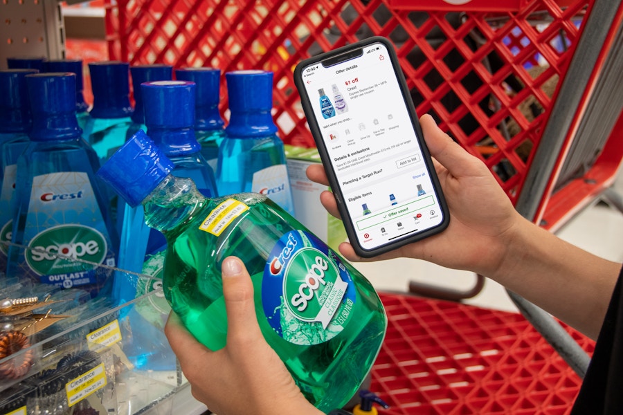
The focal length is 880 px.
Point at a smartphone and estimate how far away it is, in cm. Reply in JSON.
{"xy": [371, 146], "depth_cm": 71.4}
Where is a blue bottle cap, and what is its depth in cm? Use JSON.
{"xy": [136, 169], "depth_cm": 59.4}
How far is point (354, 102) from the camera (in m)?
0.709
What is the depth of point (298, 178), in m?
0.807
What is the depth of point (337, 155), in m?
0.706
